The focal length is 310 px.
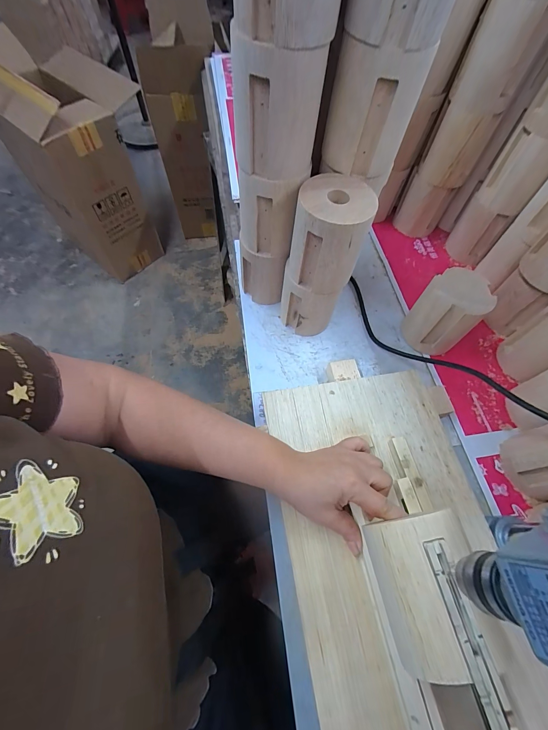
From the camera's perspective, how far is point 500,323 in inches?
18.69

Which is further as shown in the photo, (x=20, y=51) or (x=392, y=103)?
(x=20, y=51)

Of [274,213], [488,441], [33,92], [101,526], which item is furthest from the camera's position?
[33,92]

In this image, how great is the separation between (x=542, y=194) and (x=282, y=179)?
0.367 metres

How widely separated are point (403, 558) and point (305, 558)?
0.336ft

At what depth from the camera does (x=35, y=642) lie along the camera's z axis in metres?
0.137

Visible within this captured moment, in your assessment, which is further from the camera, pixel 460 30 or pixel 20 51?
pixel 20 51

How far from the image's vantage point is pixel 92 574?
16.7 cm

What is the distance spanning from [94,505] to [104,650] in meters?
0.071

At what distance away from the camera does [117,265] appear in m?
1.380

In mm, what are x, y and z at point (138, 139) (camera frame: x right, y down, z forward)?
(-866, -1450, 1970)

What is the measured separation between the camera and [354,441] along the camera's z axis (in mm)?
335

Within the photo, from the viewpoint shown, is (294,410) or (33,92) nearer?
(294,410)

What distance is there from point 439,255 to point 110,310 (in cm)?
123.8

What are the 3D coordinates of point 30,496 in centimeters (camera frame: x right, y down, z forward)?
(-12.5, 6.8, 15.7)

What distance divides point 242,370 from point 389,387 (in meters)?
0.836

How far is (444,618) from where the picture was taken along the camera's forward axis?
0.217 metres

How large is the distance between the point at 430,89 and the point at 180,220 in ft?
4.249

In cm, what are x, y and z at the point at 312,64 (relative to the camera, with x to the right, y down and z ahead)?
(3.2, -24.6, 25.1)

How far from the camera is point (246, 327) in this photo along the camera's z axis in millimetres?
467

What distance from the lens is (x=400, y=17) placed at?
0.234 meters

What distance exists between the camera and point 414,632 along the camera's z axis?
8.75 inches

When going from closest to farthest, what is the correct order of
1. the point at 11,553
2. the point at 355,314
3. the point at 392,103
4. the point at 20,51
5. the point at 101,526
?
the point at 11,553 < the point at 101,526 < the point at 392,103 < the point at 355,314 < the point at 20,51
